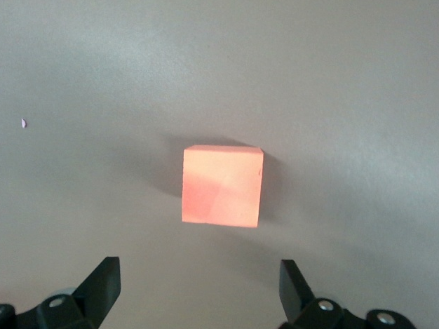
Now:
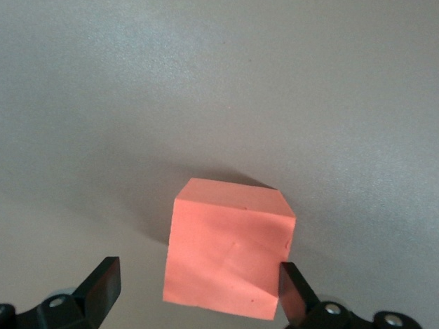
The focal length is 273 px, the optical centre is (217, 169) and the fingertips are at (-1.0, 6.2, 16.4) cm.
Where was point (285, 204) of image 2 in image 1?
[259, 150]
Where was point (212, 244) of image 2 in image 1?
[211, 178]
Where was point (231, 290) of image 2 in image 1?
[226, 208]
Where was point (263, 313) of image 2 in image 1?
[249, 221]
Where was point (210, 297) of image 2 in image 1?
[213, 214]
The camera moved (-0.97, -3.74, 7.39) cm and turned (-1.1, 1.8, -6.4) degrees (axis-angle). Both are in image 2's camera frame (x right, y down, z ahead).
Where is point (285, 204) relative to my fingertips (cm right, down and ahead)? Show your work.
Same point in image 1: (259, 150)
Lens distortion: small
With the camera's turn undone = (259, 150) rotated by (1.1, -1.8, 6.4) degrees = (252, 149)
Parallax in y = 149 − 204 = -55 px
Pixels from centre = 149 − 169 = -20 px
Depth = (focal length × move down − pixels from centre × move ahead) ÷ parallax = (273 × (-3.74) − (-20) × 7.39) ÷ (-55) = (-1021.02 − (-147.8)) ÷ (-55) = -873.22 ÷ (-55) = 15.9 cm
Right of the camera = (x − centre x) × depth ÷ focal length = (285 − 217) × 15.9 ÷ 273 = 4.0 cm
Down from the camera = (y − centre y) × depth ÷ focal length = (204 − 169) × 15.9 ÷ 273 = 2.0 cm
Offset = (right, down, depth) − fingertips = (4.0, 2.0, 15.9) − (-1.0, 6.2, 16.4) = (5.0, -4.2, -0.5) cm
Is that point where the fingertips would close? no
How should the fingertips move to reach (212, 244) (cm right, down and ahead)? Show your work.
Same point in image 1: (211, 178)
Lens distortion: small
With the camera's turn undone = (211, 178) rotated by (1.1, -1.8, 6.4) degrees = (202, 172)
Parallax in y = 172 − 244 = -72 px
Pixels from centre = 172 − 169 = 3 px
Depth = (focal length × move down − pixels from centre × move ahead) ÷ parallax = (273 × (-3.74) − 3 × 7.39) ÷ (-72) = (-1021.02 − 22.17) ÷ (-72) = -1043.19 ÷ (-72) = 14.5 cm
Right of the camera = (x − centre x) × depth ÷ focal length = (212 − 217) × 14.5 ÷ 273 = -0.3 cm
Down from the camera = (y − centre y) × depth ÷ focal length = (244 − 169) × 14.5 ÷ 273 = 4.0 cm
Offset = (right, down, depth) − fingertips = (-0.3, 4.0, 14.5) − (-1.0, 6.2, 16.4) = (0.7, -2.2, -1.9) cm
Is that point where the fingertips would close? no
